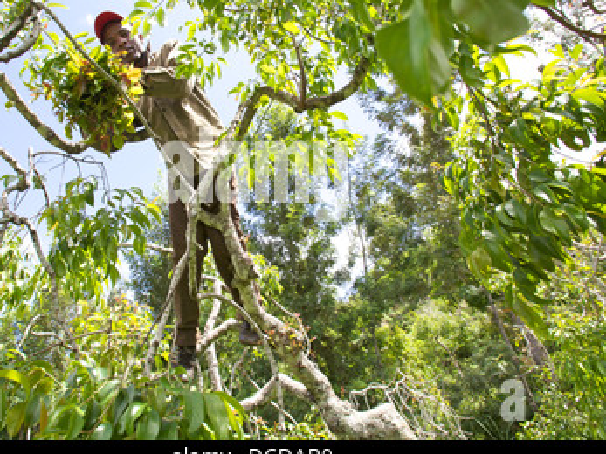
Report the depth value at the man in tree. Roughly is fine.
About 8 feet.

